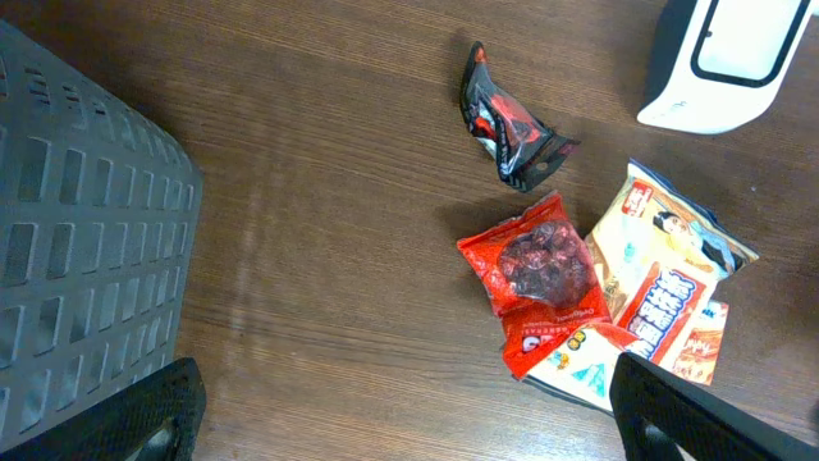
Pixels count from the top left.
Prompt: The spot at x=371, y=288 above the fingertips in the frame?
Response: yes

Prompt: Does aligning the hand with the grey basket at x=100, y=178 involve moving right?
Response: no

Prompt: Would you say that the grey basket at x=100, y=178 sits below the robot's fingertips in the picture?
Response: no

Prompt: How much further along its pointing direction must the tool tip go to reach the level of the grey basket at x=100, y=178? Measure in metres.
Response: 0.138 m

